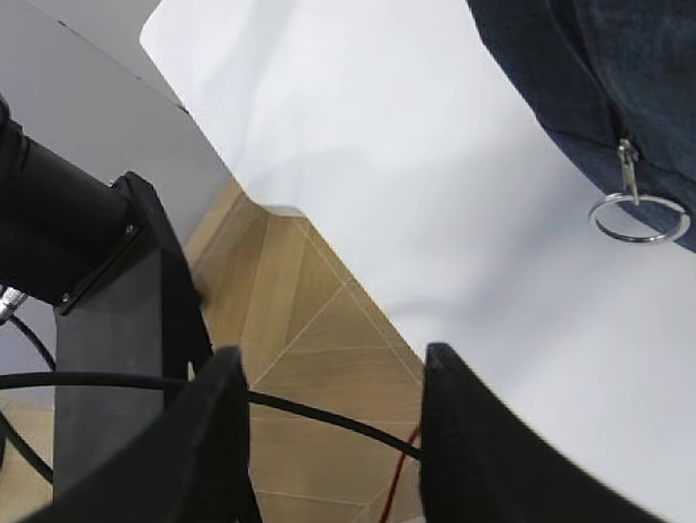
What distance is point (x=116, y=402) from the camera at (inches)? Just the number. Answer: 17.0
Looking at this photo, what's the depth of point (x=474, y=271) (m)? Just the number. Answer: 0.342
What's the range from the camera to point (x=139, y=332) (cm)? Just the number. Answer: 44.5
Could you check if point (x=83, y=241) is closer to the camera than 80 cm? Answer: yes
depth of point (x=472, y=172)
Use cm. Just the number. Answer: 37.1
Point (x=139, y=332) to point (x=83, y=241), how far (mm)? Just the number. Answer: 85
